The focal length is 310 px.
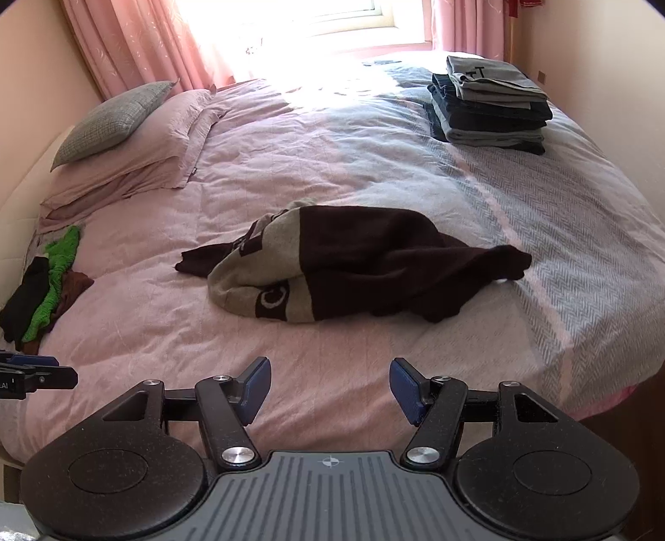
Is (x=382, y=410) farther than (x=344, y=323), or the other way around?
(x=344, y=323)

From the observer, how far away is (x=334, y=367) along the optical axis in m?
0.449

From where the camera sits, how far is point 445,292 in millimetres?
455

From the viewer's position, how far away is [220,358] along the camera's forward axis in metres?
0.480

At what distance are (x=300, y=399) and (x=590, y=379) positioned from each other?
1.602ft

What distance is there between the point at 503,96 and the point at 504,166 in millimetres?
181

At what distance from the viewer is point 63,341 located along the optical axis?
1.818ft

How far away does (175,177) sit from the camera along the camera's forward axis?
85.3cm

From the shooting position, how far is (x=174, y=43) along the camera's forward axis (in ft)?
4.312

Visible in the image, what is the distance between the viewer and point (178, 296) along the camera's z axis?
22.89 inches

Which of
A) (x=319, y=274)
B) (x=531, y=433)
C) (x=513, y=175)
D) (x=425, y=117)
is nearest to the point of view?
(x=531, y=433)

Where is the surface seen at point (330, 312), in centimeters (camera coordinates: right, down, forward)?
(-0.3, 6.4, 48.6)

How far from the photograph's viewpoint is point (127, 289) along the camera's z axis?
0.629 m

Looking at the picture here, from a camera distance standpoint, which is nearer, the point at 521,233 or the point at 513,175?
the point at 521,233

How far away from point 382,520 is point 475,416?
0.184ft

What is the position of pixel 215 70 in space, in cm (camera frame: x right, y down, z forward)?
(-71.9, -126.7, 158.5)

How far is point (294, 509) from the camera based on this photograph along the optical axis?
42 mm

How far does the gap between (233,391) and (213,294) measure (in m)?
0.498

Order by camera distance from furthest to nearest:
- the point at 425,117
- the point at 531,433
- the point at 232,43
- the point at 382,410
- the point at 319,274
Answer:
1. the point at 232,43
2. the point at 425,117
3. the point at 319,274
4. the point at 382,410
5. the point at 531,433

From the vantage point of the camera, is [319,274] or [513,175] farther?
[513,175]

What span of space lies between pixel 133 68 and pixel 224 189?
155.2 cm

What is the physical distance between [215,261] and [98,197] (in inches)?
26.52

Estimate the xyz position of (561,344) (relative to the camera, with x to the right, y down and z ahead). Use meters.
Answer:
(0.356, 0.107, 0.382)
